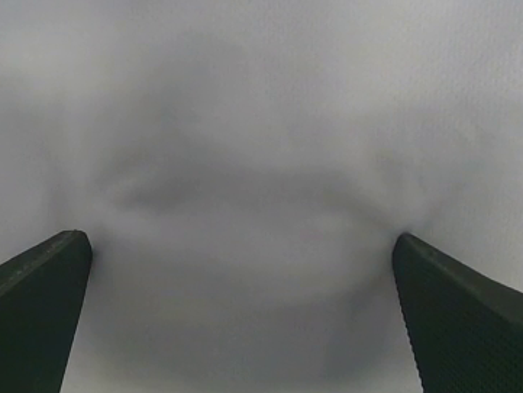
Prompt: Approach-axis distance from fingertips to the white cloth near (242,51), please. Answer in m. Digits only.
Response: 0.037

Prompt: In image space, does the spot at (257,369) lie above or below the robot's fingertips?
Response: Below

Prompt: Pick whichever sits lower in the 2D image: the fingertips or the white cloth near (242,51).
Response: The fingertips

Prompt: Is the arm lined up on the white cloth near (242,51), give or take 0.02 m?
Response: No

